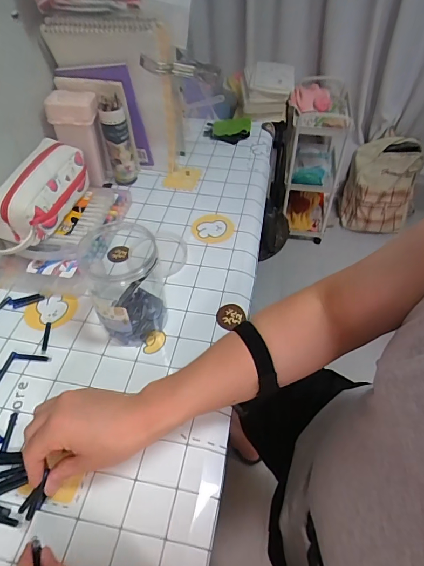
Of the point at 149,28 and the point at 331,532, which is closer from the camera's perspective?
the point at 331,532

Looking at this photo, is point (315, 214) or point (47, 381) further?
point (315, 214)

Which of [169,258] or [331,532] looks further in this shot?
[169,258]

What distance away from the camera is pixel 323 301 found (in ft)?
1.405

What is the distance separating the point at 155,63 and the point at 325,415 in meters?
0.670

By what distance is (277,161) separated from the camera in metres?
1.767

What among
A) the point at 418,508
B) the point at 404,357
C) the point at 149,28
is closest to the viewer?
the point at 418,508

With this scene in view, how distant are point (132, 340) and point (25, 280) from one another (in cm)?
22.0

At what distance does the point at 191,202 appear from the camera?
786 millimetres

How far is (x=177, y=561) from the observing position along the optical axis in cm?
38.9

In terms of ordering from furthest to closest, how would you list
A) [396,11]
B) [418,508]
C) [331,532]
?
[396,11], [331,532], [418,508]

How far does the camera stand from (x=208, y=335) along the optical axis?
1.861 feet

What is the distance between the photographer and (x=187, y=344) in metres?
0.557

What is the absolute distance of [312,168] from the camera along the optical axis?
1642mm

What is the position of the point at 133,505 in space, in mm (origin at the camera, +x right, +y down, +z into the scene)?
(-86, 245, 420)

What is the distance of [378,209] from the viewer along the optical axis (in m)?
1.795

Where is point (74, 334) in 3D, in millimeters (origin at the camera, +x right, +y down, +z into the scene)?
(-204, 77, 568)

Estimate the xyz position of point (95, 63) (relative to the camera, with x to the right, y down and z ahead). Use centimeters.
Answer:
(-21.5, -40.3, 70.2)

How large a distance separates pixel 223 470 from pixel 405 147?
69.06 inches

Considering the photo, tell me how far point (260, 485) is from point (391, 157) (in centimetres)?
146.7

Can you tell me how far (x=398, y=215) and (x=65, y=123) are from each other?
1589 millimetres

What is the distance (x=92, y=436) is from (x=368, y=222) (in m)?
1.750

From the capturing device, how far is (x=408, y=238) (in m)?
0.364
